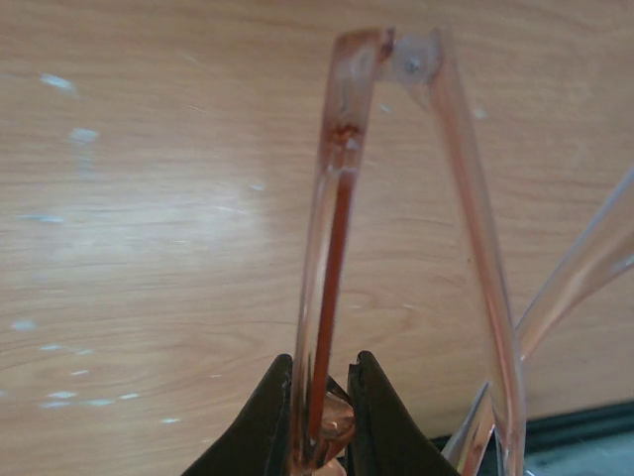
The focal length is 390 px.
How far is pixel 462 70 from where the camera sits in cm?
15.0

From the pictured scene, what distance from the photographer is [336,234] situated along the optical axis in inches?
6.95

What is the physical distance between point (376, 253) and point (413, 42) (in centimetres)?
9.4

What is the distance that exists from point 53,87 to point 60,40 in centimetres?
1.6

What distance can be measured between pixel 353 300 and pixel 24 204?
0.150 m

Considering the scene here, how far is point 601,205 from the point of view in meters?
0.202

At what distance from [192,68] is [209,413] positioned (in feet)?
0.635

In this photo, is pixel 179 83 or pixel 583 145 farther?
pixel 583 145

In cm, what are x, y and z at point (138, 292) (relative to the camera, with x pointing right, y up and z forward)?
(-8.1, -2.5, 17.6)

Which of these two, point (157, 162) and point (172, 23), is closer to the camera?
point (172, 23)

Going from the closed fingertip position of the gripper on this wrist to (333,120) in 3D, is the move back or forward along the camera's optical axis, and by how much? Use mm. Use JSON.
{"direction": "forward", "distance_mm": 55}

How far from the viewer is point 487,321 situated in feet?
0.772

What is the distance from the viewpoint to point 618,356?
11.39 inches

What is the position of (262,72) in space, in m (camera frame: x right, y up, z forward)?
(-0.019, 0.058, 0.137)

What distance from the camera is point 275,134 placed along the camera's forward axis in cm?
15.0

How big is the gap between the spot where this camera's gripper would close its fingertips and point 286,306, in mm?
104

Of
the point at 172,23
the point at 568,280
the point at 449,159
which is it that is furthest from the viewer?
the point at 568,280

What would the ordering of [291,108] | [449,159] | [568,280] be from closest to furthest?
[291,108]
[449,159]
[568,280]

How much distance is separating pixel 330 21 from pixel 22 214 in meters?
0.136

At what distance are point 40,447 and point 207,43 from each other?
240 mm

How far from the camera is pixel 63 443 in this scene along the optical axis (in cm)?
22.2

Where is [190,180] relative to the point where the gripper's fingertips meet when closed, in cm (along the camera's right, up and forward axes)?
(-5.1, 5.4, 5.7)

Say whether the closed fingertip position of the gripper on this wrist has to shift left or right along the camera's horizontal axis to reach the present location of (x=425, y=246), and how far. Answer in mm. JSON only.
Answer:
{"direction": "right", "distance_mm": 53}

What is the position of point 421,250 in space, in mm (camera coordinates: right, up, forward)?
(53, -7, 195)

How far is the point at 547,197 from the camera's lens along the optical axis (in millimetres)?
193

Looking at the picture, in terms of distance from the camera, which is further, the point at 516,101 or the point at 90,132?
the point at 516,101

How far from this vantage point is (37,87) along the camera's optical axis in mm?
126
